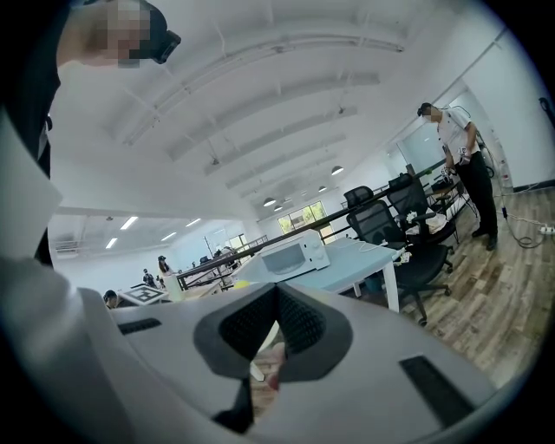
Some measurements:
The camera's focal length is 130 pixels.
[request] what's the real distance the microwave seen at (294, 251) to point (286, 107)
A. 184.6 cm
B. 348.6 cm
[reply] B. 348.6 cm
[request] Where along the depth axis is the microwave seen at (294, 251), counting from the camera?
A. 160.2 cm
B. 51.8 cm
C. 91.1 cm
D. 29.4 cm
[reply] C. 91.1 cm
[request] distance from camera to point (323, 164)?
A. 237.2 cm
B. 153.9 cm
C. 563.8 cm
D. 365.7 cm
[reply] C. 563.8 cm
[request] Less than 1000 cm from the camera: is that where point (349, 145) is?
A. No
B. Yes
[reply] B. Yes
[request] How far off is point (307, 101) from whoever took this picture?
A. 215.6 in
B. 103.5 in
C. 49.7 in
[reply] B. 103.5 in
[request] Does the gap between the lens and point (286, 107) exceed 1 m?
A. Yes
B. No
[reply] A. Yes
